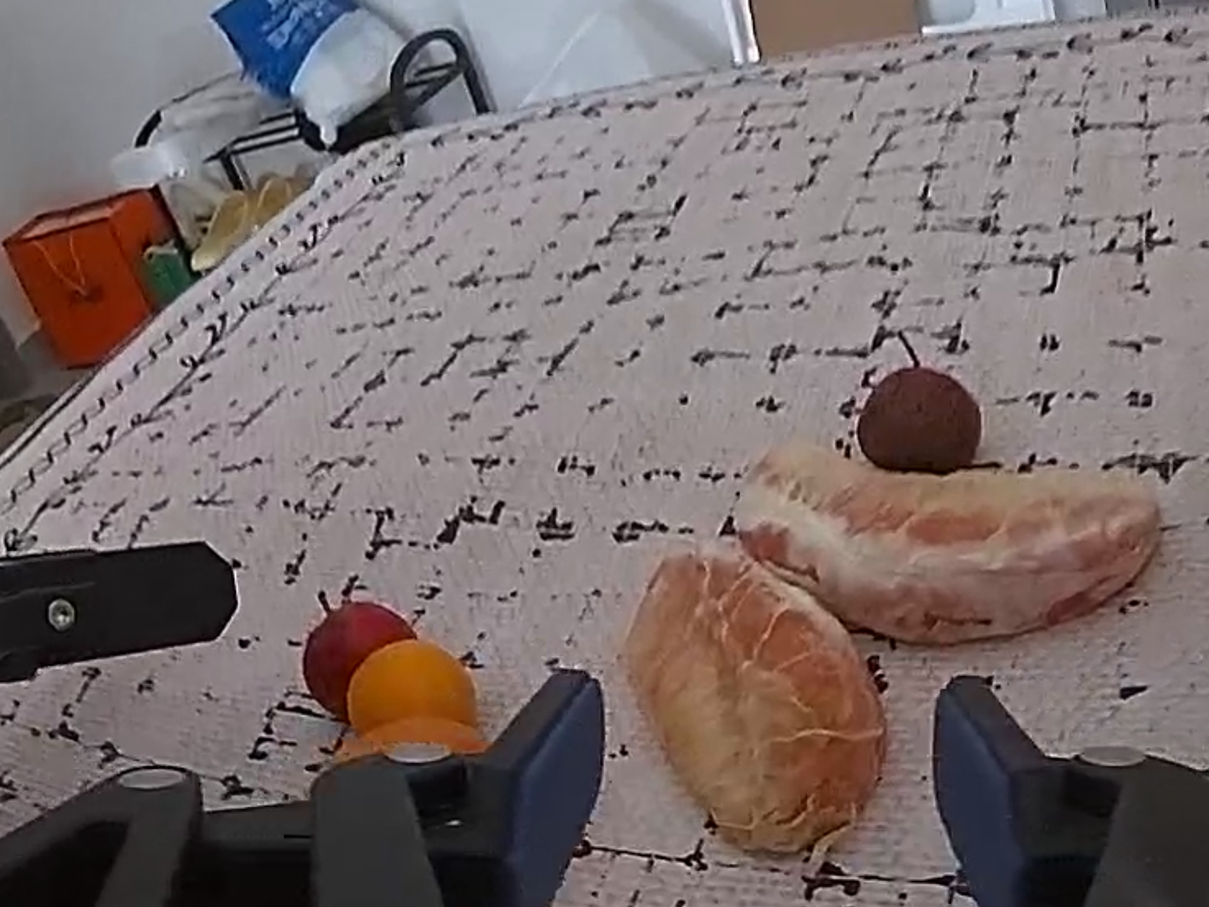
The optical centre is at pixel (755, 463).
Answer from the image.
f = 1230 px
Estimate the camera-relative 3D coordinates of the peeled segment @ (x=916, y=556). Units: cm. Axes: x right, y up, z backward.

(2.7, -2.7, -21.8)

